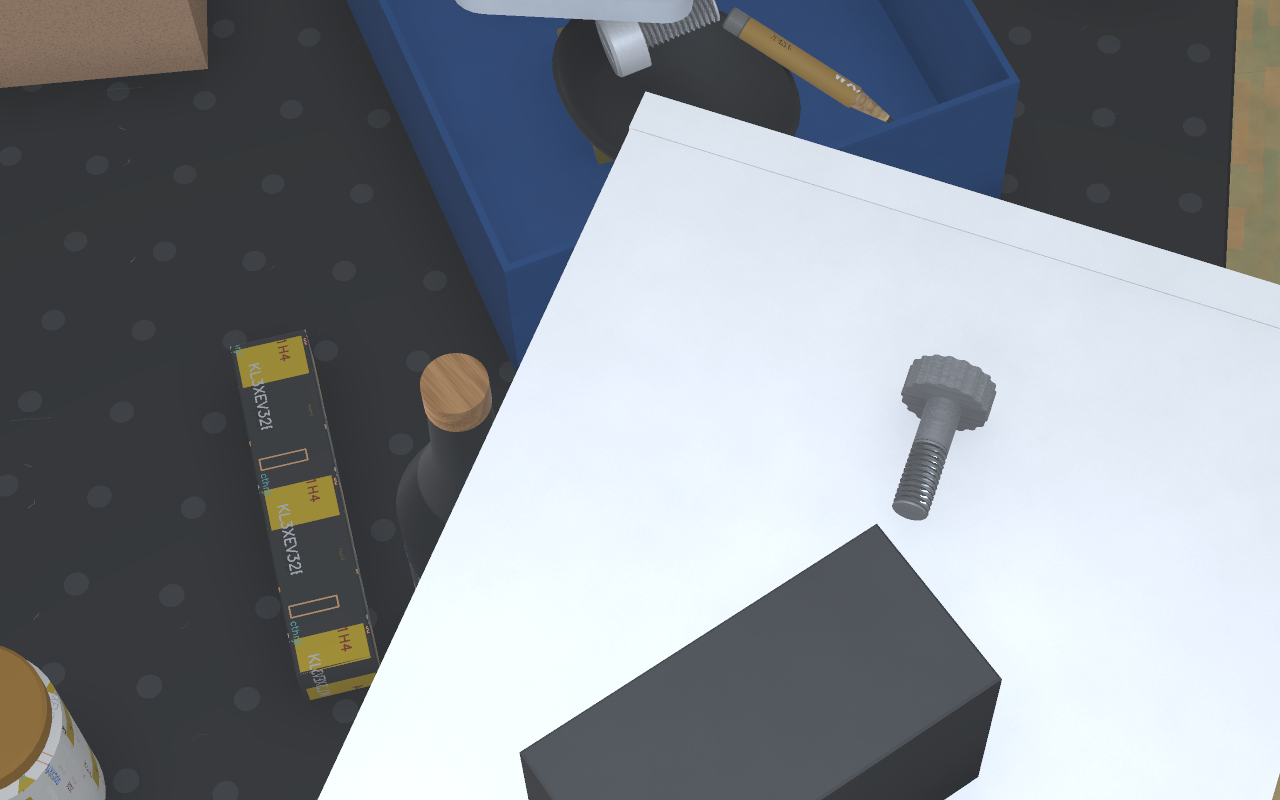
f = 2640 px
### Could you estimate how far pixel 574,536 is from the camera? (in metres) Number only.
0.84

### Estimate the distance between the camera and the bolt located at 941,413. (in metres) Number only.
0.84

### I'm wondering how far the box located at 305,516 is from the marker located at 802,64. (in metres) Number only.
0.38

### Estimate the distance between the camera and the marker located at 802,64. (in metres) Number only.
1.51

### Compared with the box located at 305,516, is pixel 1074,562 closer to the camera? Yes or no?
Yes.

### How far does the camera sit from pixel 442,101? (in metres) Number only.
1.58

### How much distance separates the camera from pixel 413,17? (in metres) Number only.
1.61

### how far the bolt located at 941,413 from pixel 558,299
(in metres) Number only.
0.14

